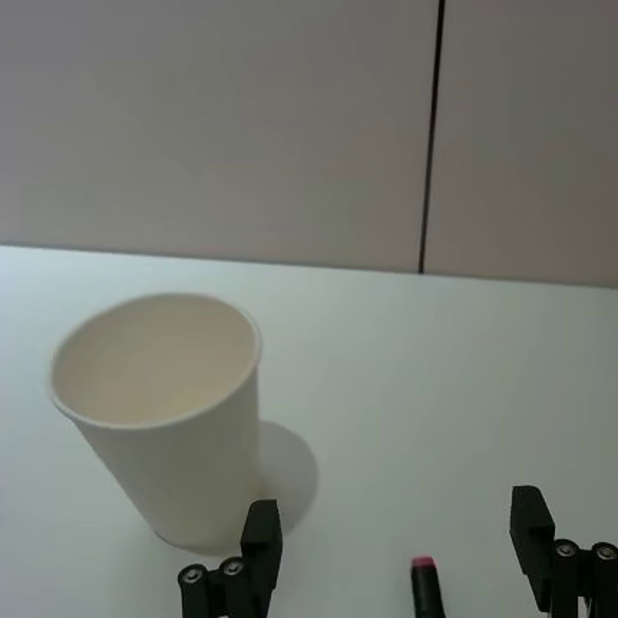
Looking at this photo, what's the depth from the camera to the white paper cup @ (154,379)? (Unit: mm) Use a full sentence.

The white paper cup @ (154,379) sits 290 mm from the camera.

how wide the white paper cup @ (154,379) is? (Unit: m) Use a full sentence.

Width-wise, the white paper cup @ (154,379) comes in at 0.075 m.

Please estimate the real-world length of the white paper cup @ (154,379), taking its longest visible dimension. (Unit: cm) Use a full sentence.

Lengthwise, the white paper cup @ (154,379) comes in at around 12.1 cm.

